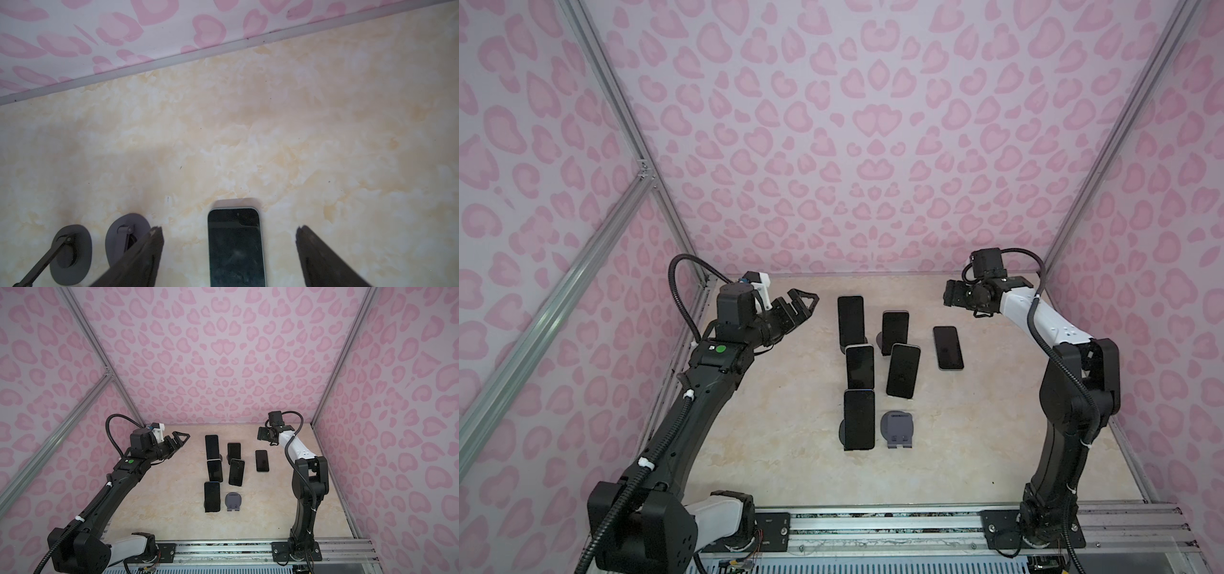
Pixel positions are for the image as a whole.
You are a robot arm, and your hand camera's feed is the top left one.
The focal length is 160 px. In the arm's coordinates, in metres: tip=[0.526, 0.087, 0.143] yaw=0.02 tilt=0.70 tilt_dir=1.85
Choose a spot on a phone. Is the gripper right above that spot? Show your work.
Phone: at (236, 245)
Spot straight below the gripper: (246, 203)
Gap right in the image: about -0.014 m
Gap up in the image: about -0.047 m
Image right, in the arm's axes = (cos(yaw), sin(yaw)) = (cos(0.02), sin(0.02)) = (1.000, 0.020)
Image up, in the arm's axes = (-sin(yaw), cos(yaw)) = (-0.020, 1.000)
Move = gap right * image right + gap up * image up = -0.014 * (1.000, 0.020) + (-0.047) * (-0.020, 1.000) = (-0.013, -0.047) m
New position = tip + move = (0.526, 0.087) + (-0.013, -0.047) = (0.513, 0.040) m
Length of the move = sqrt((-0.013)^2 + (-0.047)^2) = 0.049 m
Lined up (within 0.02 m)? 0.049 >= 0.02, so no
